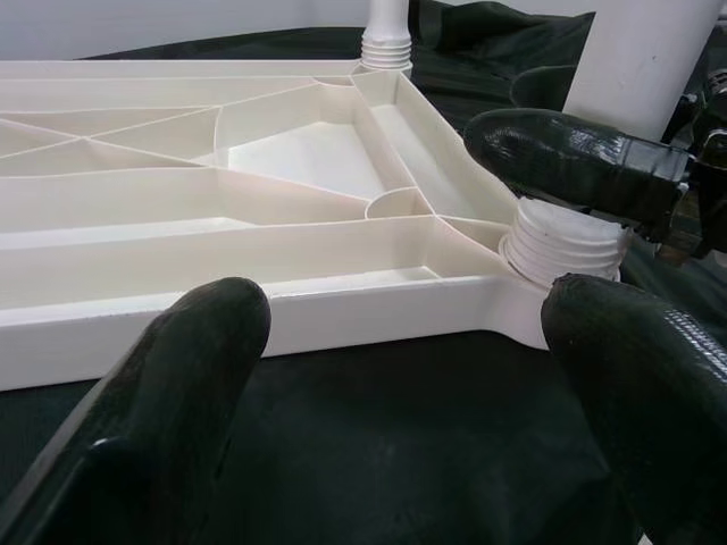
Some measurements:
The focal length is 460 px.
What depth does the camera see the surface at (536, 161) at? Reply in plain English. Answer: The camera sees the surface at (536, 161) at a depth of 0.134 m.
Can you tell how far the surface at (657, 486) is from the camera? Reply in plain English. Answer: From where the picture was taken, the surface at (657, 486) is about 0.066 m away.
Could you estimate how much farther the surface at (445, 223) is from the camera than the surface at (507, 464)? Reply in plain English. Answer: Compared with the surface at (507, 464), the surface at (445, 223) is farther from the lens by 0.042 m.
